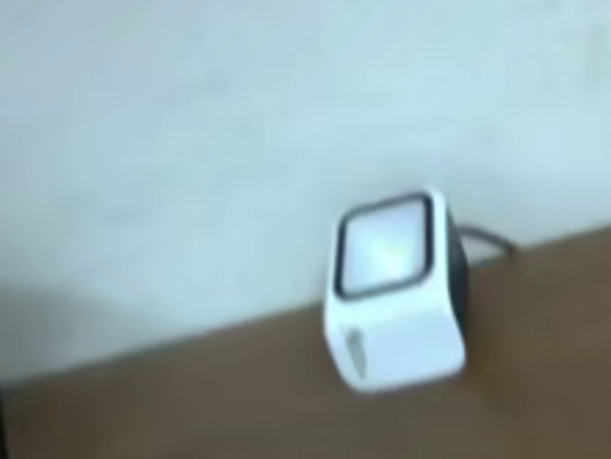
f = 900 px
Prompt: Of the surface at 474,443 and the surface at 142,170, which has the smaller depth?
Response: The surface at 474,443.

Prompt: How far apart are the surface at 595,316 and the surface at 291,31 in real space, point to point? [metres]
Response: 0.296 metres.

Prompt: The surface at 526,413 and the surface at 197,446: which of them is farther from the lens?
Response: The surface at 197,446.

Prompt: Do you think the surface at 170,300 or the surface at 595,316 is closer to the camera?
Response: The surface at 595,316.

